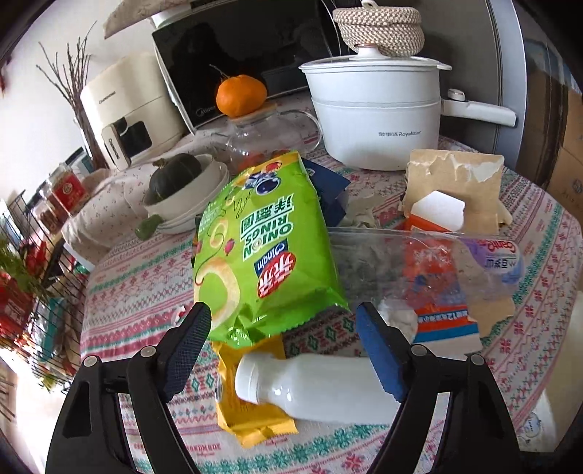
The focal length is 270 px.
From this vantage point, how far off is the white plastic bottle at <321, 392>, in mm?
118 millimetres
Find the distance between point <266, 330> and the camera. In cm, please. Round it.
13 centimetres
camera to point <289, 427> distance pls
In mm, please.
119 millimetres
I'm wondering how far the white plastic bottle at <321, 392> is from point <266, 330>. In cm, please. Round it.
5 centimetres
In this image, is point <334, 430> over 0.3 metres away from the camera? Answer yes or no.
No
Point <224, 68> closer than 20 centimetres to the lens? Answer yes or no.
No
